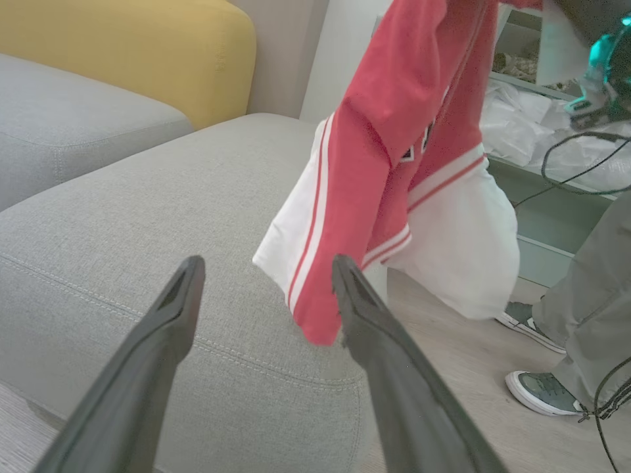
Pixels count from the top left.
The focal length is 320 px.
The scene depth at the point at (282, 358) is 338 millimetres.
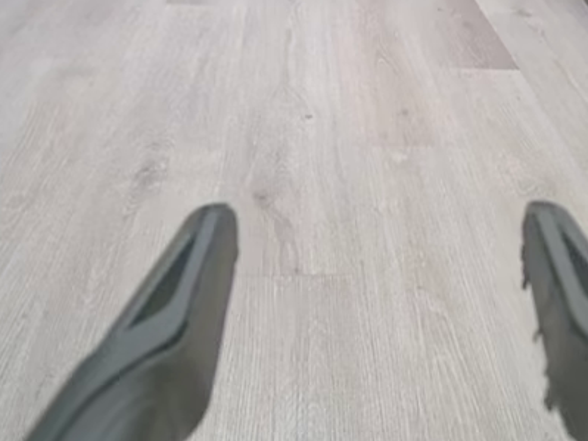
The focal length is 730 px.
The scene depth at the point at (475, 205) is 982 millimetres.
